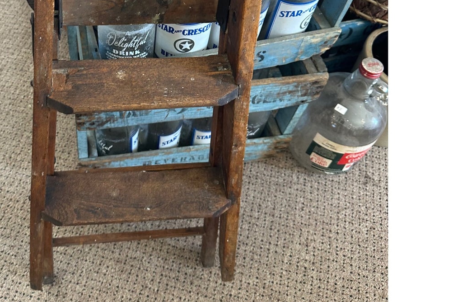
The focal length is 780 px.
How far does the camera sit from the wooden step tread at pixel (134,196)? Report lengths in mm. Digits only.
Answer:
1297
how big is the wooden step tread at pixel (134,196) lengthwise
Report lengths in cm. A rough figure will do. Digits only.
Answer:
29
